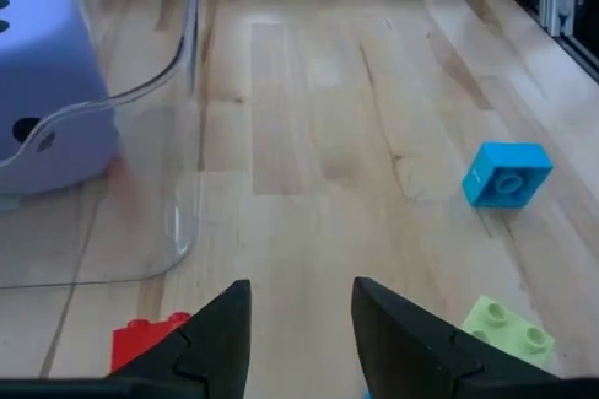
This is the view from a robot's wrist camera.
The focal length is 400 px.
the blue block seen at <512, 165> horizontal offset from tool tip:
Right: 11.7 cm.
the red block seen at <144, 333> sideways distance from gripper:
Left: 5.6 cm.
the blue block seen at <512, 165> forward separation from the jaw tips along the gripper's pointing direction:
10.8 cm.
the green block seen at <492, 324> distance from fingertips:
9.8 cm.
